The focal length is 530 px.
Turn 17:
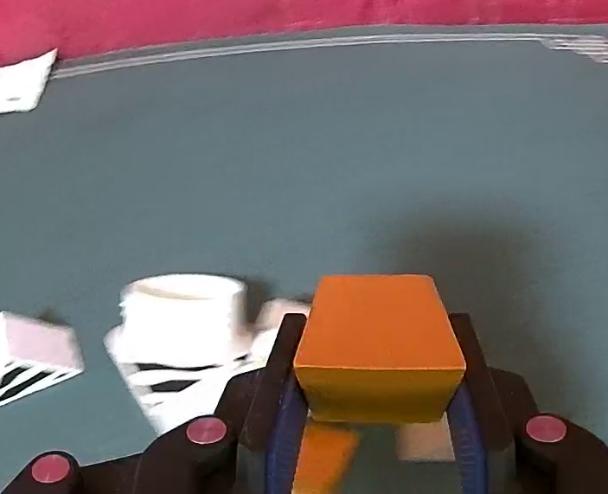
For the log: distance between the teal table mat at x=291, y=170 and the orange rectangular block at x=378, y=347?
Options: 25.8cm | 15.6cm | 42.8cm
25.8cm
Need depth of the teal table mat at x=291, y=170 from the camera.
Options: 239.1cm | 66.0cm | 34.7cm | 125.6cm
34.7cm
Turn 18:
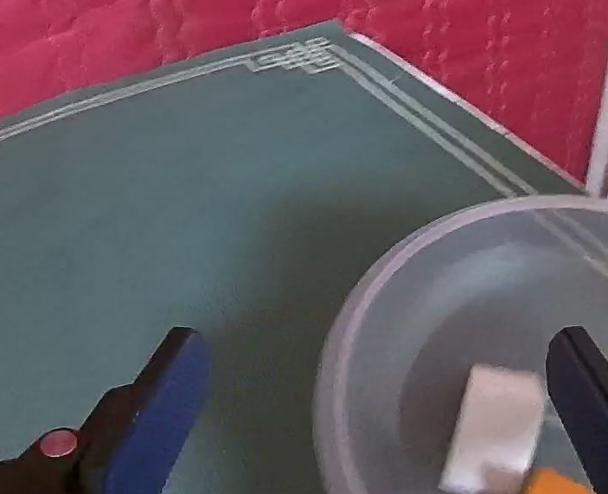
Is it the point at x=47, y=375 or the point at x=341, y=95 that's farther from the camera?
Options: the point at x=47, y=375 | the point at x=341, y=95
the point at x=341, y=95
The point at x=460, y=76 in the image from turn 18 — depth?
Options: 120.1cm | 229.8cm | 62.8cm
62.8cm
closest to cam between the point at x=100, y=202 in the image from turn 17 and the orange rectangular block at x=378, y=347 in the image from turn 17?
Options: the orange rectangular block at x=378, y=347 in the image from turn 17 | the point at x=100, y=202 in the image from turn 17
the orange rectangular block at x=378, y=347 in the image from turn 17
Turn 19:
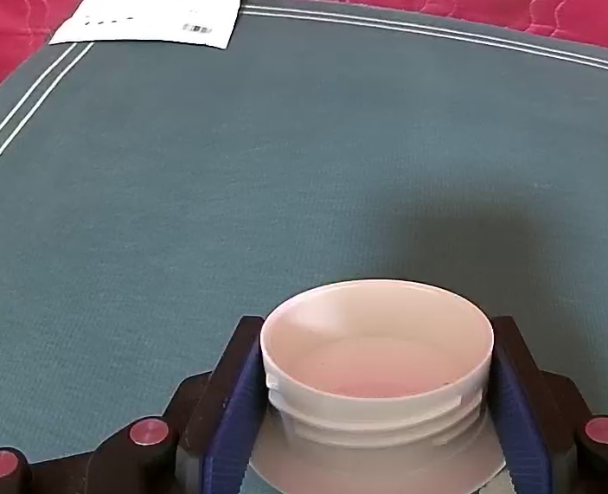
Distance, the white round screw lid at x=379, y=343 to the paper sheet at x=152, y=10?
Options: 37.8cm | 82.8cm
37.8cm
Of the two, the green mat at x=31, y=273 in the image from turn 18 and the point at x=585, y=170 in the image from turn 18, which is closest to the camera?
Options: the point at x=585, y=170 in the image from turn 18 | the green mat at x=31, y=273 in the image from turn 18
the green mat at x=31, y=273 in the image from turn 18
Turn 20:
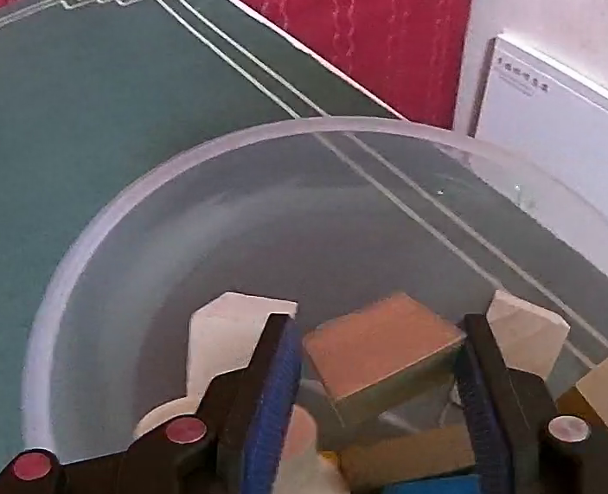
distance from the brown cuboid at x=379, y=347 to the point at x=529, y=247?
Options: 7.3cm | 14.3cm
14.3cm
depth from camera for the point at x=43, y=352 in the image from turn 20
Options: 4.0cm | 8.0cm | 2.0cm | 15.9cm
15.9cm
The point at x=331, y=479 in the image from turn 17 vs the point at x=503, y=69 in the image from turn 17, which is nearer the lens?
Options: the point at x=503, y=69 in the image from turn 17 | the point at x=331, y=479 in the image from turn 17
the point at x=331, y=479 in the image from turn 17
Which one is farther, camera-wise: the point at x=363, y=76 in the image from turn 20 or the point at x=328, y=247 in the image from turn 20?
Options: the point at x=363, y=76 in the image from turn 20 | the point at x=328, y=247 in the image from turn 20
the point at x=363, y=76 in the image from turn 20
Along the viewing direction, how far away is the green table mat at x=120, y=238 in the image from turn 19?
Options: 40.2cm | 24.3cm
24.3cm
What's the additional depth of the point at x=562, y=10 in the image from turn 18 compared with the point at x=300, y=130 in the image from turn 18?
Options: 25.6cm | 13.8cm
25.6cm
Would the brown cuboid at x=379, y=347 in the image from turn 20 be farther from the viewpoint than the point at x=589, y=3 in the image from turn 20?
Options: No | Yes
No
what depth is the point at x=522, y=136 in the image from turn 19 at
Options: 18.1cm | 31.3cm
31.3cm
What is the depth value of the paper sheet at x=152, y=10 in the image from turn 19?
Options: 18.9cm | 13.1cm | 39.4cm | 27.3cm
39.4cm
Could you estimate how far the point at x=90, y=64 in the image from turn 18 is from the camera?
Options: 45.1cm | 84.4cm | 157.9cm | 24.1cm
45.1cm
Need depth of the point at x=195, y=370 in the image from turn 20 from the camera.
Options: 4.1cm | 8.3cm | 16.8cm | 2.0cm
16.8cm
